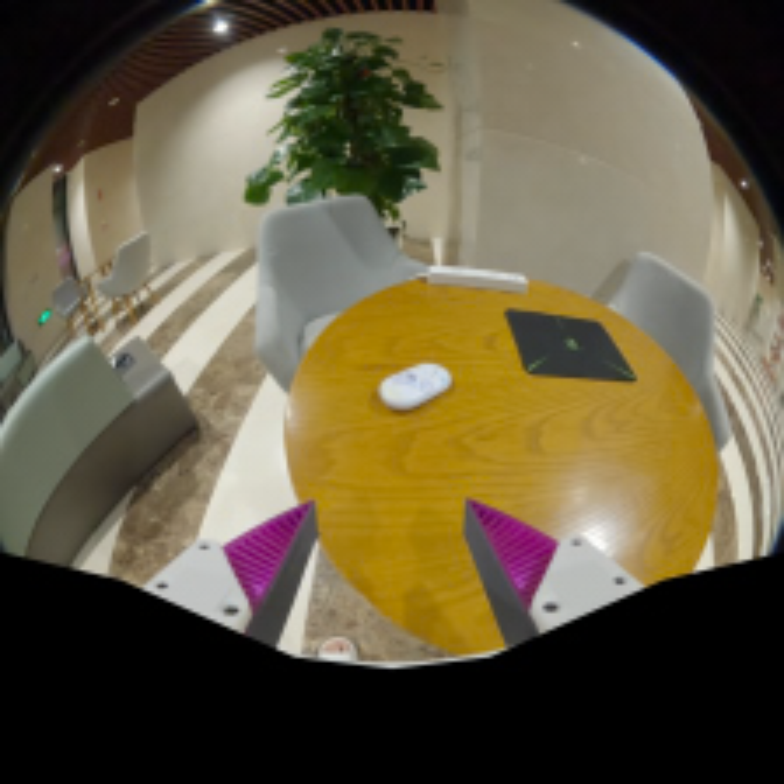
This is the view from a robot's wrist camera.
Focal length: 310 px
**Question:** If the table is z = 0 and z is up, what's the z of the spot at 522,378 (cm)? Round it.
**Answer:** 0

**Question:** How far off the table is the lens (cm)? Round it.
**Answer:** 29

